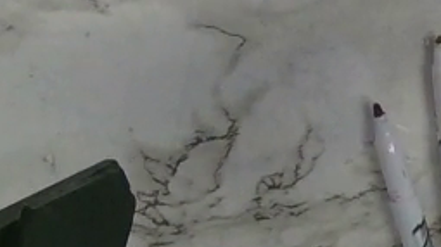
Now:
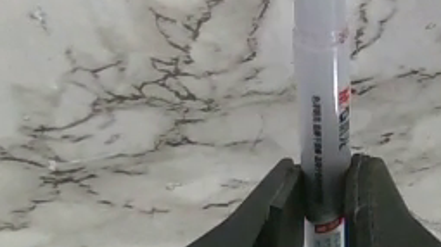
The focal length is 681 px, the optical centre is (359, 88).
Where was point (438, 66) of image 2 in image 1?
[354, 191]
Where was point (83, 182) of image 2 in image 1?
out of view
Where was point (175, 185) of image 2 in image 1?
out of view
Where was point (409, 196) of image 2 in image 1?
out of view
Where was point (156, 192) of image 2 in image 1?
out of view
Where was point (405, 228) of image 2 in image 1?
on the gripper
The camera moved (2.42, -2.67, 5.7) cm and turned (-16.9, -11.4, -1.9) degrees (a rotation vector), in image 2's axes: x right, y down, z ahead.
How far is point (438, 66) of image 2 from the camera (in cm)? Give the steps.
Same point in image 1: (354, 191)
Lens distortion: small
Without the rotation = (354, 191) rotated by (16.9, 11.4, 1.9) degrees = (492, -10)
Parallax in y = -10 - 66 = -76 px
Pixels from centre = -10 - 88 = -98 px
Depth = (focal length * move down - pixels from centre * move ahead) / parallax = (681 * (-2.67) - (-98) * 5.7) / (-76) = (-1818.27 - (-558.6)) / (-76) = -1259.67 / (-76) = 16.6 cm
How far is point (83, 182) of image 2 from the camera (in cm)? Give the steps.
Same point in image 1: out of view, so can't triangulate
Depth: about 18.2 cm
